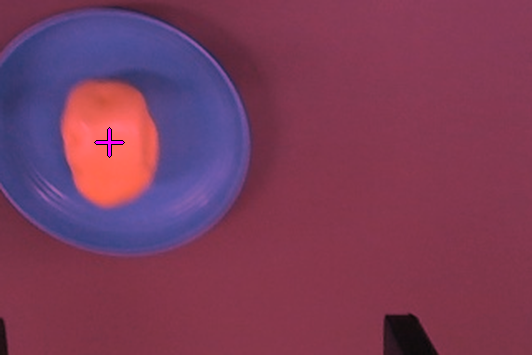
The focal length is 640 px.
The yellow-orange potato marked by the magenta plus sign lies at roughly 17.0 inches from the camera.
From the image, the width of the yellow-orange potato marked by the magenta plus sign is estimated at 2.5 inches.
